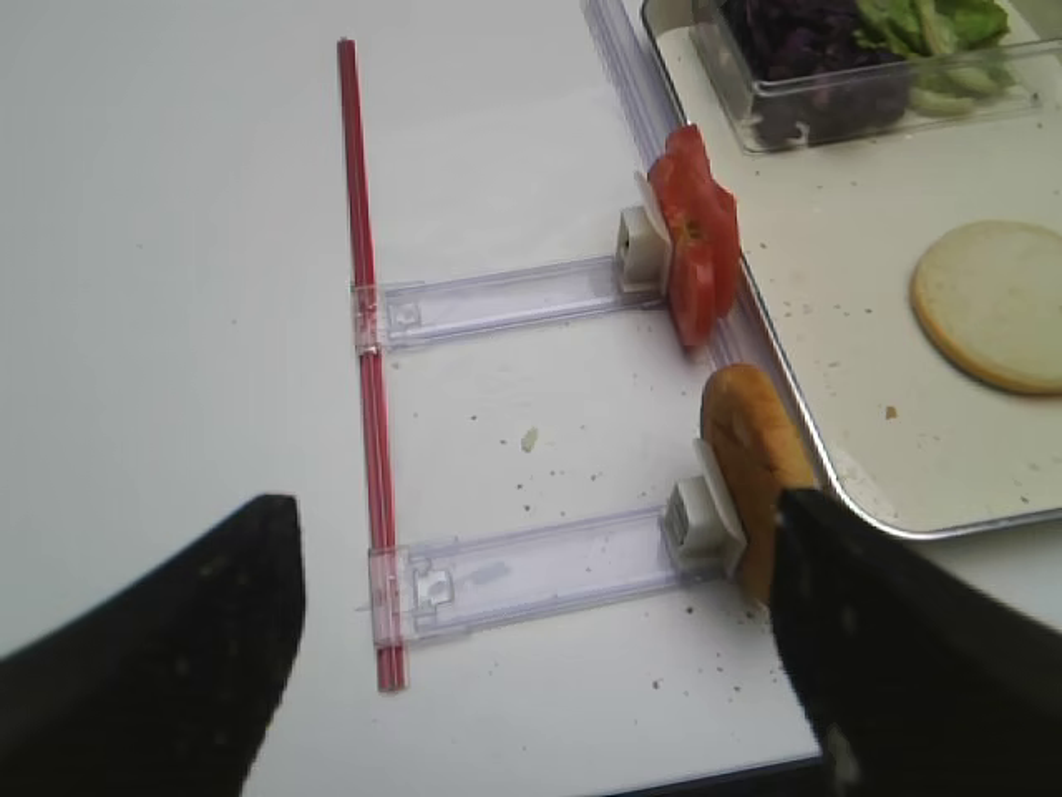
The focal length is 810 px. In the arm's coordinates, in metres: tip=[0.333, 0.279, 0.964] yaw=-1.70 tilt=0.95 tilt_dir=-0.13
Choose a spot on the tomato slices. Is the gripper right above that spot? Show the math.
Tomato slices: pixel (694, 251)
Going straight down, the gripper lands at: (534, 753)
Error right in the picture ≈ 0.071 m
Error up in the picture ≈ 0.190 m
Picture right, in the arm's axes = (cos(yaw), sin(yaw)) = (cos(-1.70), sin(-1.70)) = (-0.129, -0.992)
Picture up, in the arm's axes = (-sin(yaw), cos(yaw)) = (0.992, -0.129)
Move = error right × picture right + error up × picture up = 0.071 × (-0.129, -0.992) + 0.190 × (0.992, -0.129) = (0.179, -0.095) m
New position = tip + move = (0.333, 0.279) + (0.179, -0.095) = (0.512, 0.184) m
Distance to move = √(0.179² + (-0.095)²) = 0.203 m
Lined up (within 0.02 m)? 0.203 ≥ 0.02, so no
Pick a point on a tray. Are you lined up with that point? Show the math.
Tray: pixel (862, 497)
Going straight down, the gripper lands at: (534, 753)
Error right in the picture ≈ 0.139 m
Error up in the picture ≈ 0.096 m
Picture right, in the arm's axes = (cos(yaw), sin(yaw)) = (cos(-1.70), sin(-1.70)) = (-0.129, -0.992)
Picture up, in the arm's axes = (-sin(yaw), cos(yaw)) = (0.992, -0.129)
Move = error right × picture right + error up × picture up = 0.139 × (-0.129, -0.992) + 0.096 × (0.992, -0.129) = (0.077, -0.150) m
New position = tip + move = (0.333, 0.279) + (0.077, -0.150) = (0.410, 0.129) m
Distance to move = √(0.077² + (-0.150)²) = 0.169 m
Lined up (within 0.02 m)? 0.169 ≥ 0.02, so no
